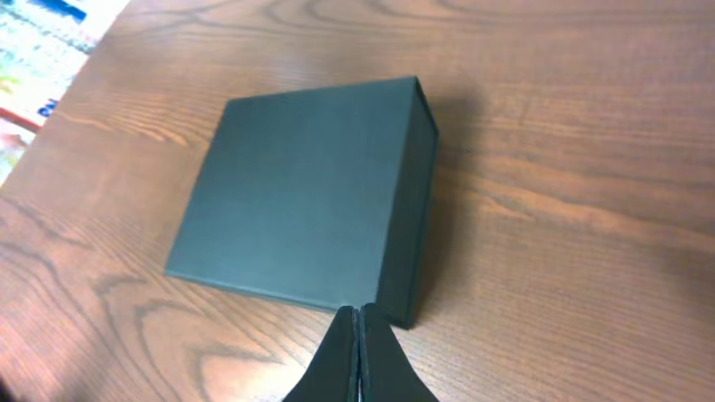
Give me the depth of the spot at pixel <356, 178>.
1: 0.26 m
2: 0.07 m
3: 0.14 m
1

I want to know how far the spot at pixel <39, 64> is from the camera.
1: 0.95 m
2: 0.56 m
1

What's the range from the camera to the spot at pixel <631, 336>?
1: 0.07 m
2: 0.13 m
3: 0.23 m
3

Quick one: depth of the spot at pixel <304, 22>?
1: 0.51 m
2: 0.33 m
1

Guess how far the spot at pixel <44, 31> is from the lens.
1: 1.72 m
2: 0.93 m
2

What depth does the camera see the spot at pixel <528, 375> at?
1: 0.39 m
2: 0.24 m
2

depth of the spot at pixel <372, 370>
1: 0.04 m
2: 0.02 m
3: 0.06 m
3

distance the spot at pixel <528, 375> and the spot at pixel <372, 370>
1: 0.23 m
2: 0.15 m
1

